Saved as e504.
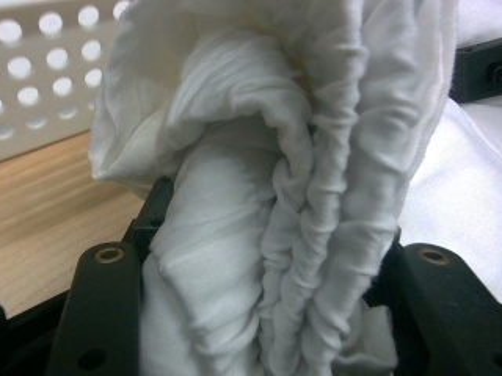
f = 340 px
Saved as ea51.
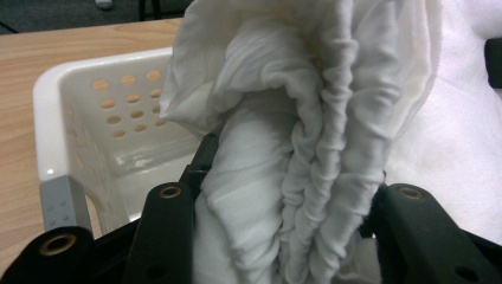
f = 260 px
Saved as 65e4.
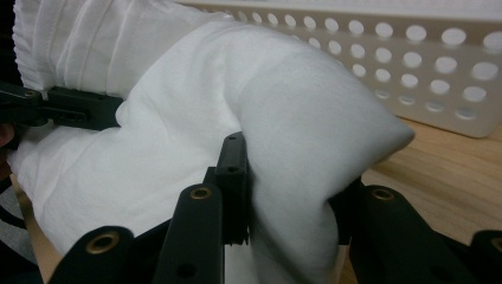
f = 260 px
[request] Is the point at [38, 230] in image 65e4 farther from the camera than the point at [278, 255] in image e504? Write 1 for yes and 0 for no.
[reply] 1
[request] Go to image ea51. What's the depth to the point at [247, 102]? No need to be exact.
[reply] 0.08 m.
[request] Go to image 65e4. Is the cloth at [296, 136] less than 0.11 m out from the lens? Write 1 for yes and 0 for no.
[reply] 1
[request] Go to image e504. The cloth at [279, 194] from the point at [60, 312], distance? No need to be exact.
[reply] 0.05 m.
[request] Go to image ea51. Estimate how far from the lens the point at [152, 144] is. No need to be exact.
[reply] 0.20 m.
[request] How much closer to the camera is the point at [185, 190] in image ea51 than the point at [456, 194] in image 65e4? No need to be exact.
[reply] 0.07 m.
